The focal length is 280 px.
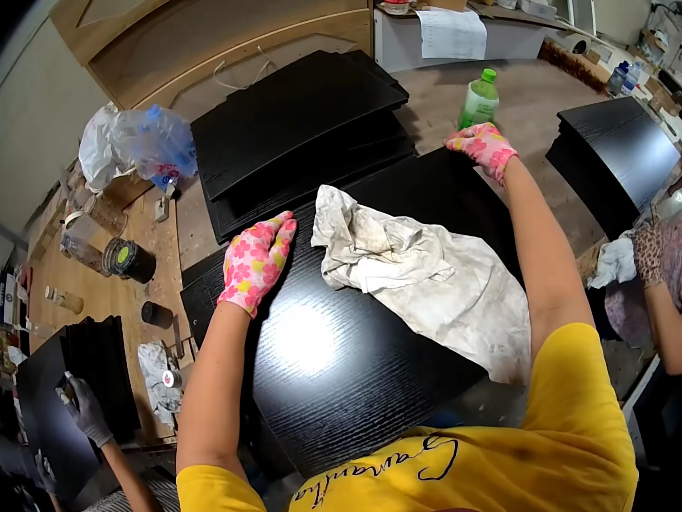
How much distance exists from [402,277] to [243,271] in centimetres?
19.2

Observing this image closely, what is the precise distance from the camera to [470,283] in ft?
1.004

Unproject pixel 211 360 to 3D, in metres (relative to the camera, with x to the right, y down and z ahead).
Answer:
(-0.150, 0.116, 0.276)

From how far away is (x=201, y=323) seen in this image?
14.40 inches

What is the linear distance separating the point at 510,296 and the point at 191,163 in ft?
2.642

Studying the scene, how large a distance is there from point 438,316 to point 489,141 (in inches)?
9.96

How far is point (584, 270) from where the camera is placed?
46.1 cm

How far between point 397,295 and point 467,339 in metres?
0.102

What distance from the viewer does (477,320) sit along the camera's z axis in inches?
12.02

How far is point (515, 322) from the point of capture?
0.292 m

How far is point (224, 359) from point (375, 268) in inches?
8.21

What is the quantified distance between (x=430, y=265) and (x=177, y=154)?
26.64 inches

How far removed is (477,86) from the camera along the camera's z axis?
0.518 m

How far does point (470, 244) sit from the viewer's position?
306 mm

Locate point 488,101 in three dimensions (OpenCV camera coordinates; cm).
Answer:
(31.7, -34.9, 48.4)

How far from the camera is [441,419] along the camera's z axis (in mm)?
507

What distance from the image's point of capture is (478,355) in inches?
11.19

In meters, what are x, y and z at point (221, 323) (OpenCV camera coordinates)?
(-0.139, 0.075, 0.293)
